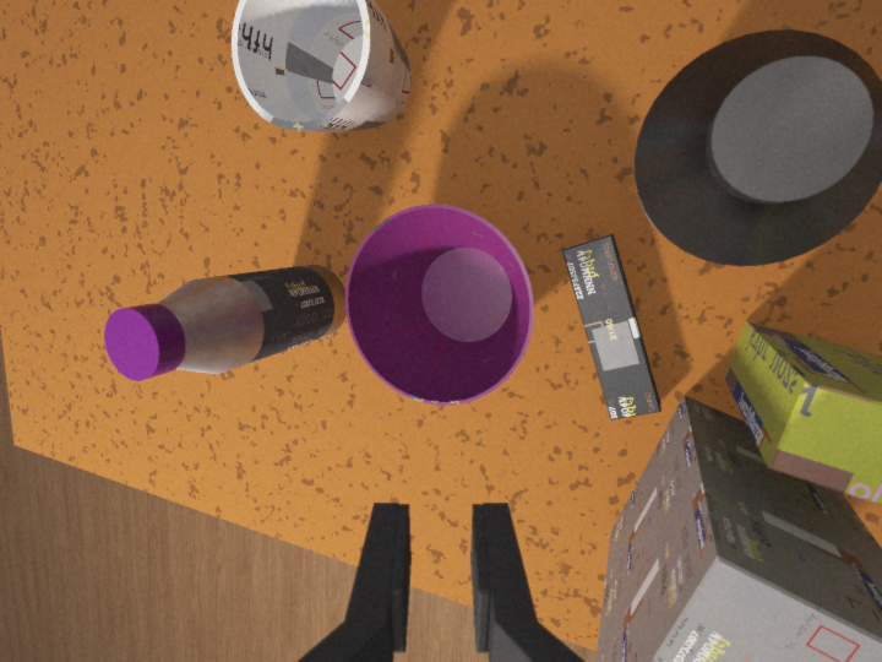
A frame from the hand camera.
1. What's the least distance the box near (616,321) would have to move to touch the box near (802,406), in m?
0.03 m
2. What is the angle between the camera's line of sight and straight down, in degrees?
24°
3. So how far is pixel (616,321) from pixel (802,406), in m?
0.10 m
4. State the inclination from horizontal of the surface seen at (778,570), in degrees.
90°
